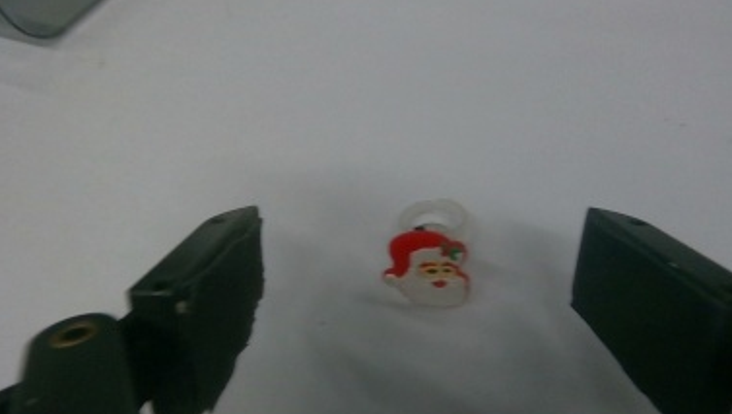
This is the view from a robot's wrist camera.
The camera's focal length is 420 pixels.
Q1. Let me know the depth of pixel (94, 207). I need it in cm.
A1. Estimated at 14.9 centimeters.

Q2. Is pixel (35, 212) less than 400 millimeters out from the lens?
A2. yes

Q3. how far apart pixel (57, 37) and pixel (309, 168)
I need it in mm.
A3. Roughly 150 millimeters in a straight line.

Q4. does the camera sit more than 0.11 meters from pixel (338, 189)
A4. yes

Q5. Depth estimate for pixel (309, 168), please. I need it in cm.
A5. Close to 15.1 centimeters.

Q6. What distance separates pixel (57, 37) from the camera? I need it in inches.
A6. Roughly 7.9 inches from the viewpoint.

